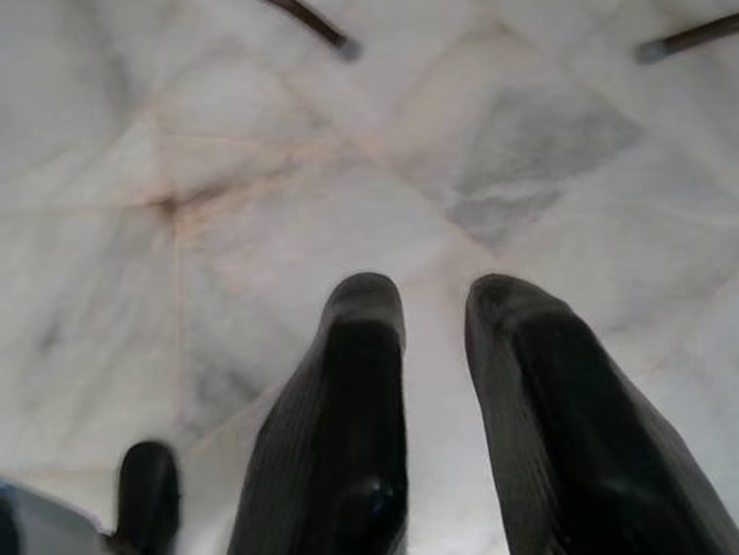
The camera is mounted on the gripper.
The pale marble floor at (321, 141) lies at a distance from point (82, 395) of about 16.3 inches.
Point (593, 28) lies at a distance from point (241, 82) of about 19.4 inches.
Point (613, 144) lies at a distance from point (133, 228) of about 24.4 inches.
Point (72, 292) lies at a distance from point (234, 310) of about 7.9 inches.
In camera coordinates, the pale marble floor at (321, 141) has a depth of 28.5 inches.
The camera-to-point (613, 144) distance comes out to 29.3 inches.
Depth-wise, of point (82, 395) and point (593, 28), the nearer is point (82, 395).
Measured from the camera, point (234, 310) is 26.0 inches away.
